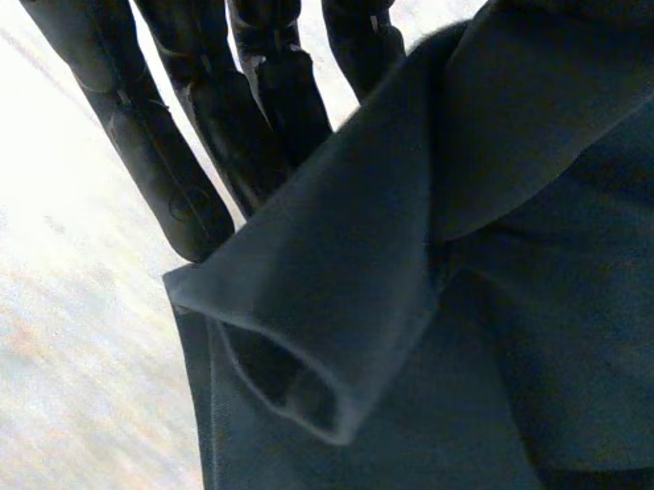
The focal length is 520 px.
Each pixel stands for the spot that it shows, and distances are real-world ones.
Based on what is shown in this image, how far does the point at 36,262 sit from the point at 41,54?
10.84 inches

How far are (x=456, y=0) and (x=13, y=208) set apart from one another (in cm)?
73.5

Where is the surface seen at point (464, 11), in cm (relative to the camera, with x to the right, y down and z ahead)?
(23.0, -39.2, 86.1)

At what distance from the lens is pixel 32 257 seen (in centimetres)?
61.4

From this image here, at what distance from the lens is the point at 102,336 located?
61.2 centimetres

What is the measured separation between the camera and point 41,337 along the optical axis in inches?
23.47

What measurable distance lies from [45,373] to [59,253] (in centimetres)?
14.0

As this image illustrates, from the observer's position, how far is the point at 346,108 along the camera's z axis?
763 millimetres

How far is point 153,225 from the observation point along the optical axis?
65.7 cm

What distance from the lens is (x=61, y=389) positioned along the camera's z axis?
0.588 metres

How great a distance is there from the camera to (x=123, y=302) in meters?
0.627

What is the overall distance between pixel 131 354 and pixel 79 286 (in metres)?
0.102

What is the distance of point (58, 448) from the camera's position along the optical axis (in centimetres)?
57.4

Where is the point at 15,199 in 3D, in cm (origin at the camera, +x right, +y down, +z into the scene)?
(-37.3, -5.5, 62.4)

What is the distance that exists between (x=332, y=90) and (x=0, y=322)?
0.524 meters

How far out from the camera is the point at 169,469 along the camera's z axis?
0.595 meters

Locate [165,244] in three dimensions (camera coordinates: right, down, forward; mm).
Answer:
(-203, -1, 656)
